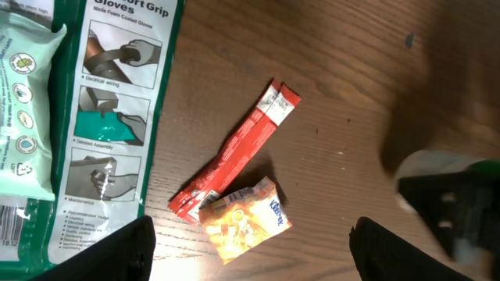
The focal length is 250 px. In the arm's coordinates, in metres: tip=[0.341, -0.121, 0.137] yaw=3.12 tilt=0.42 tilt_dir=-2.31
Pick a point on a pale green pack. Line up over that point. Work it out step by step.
Pale green pack: at (30, 42)
Spot straight below the gripper: (206, 154)
Gap right in the image ≈ -0.111 m
Gap up in the image ≈ 0.084 m
Image right, in the arm's axes = (cos(yaw), sin(yaw)) = (cos(3.12), sin(3.12)) = (-1.000, 0.022)
Image up, in the arm's axes = (-sin(yaw), cos(yaw)) = (-0.022, -1.000)
Move = gap right * image right + gap up * image up = -0.111 * (-1.000, 0.022) + 0.084 * (-0.022, -1.000) = (0.109, -0.086) m
Target = tip + move = (0.341, -0.121) + (0.109, -0.086) = (0.450, -0.207) m
Distance to move = sqrt(0.109^2 + (-0.086)^2) = 0.139 m
Lined up to begin with (within 0.02 m)? 0.139 >= 0.02, so no
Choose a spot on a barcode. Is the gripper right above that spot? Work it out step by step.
Barcode: at (11, 219)
Spot straight below the gripper: (206, 154)
Gap right in the image ≈ -0.147 m
Gap up in the image ≈ -0.041 m
Image right, in the arm's axes = (cos(yaw), sin(yaw)) = (cos(3.12), sin(3.12)) = (-1.000, 0.022)
Image up, in the arm's axes = (-sin(yaw), cos(yaw)) = (-0.022, -1.000)
Move = gap right * image right + gap up * image up = -0.147 * (-1.000, 0.022) + (-0.041) * (-0.022, -1.000) = (0.148, 0.038) m
Target = tip + move = (0.341, -0.121) + (0.148, 0.038) = (0.489, -0.083) m
Distance to move = sqrt(0.148^2 + 0.038^2) = 0.153 m
Lined up (within 0.02 m)? 0.153 >= 0.02, so no
